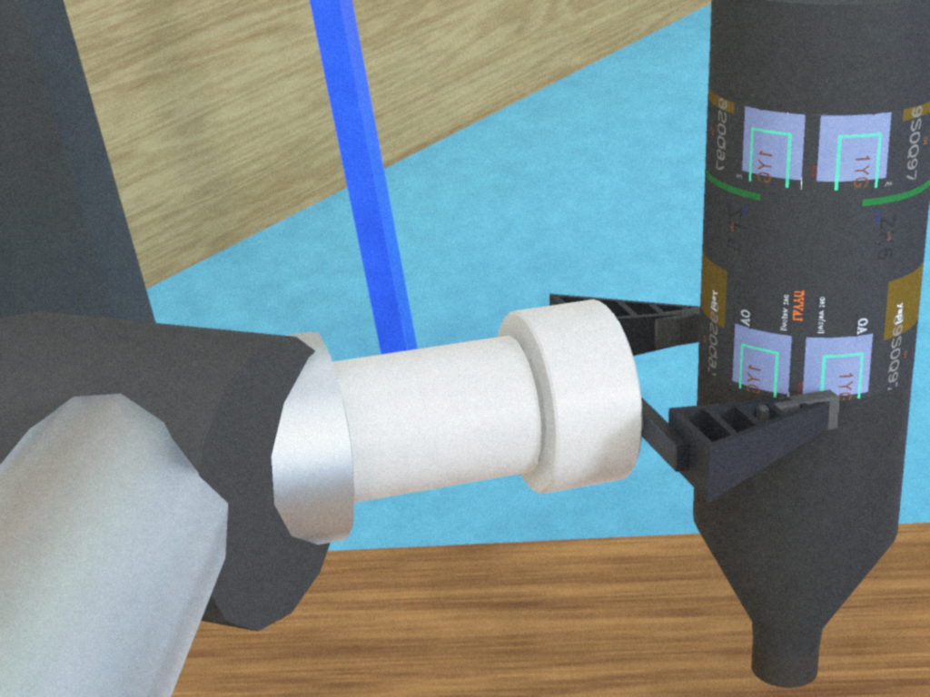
the bottle located at x=813, y=293 depth from viewpoint (centimetres): 60.0
estimated depth of pixel x=16, y=81 (centimetres): 108.3
depth of pixel x=860, y=556 (centimetres): 65.1
distance camera to pixel x=755, y=629 (centimetres): 70.6
relative depth pixel x=702, y=91 wrt pixel x=699, y=506 (centimetres): 279.8
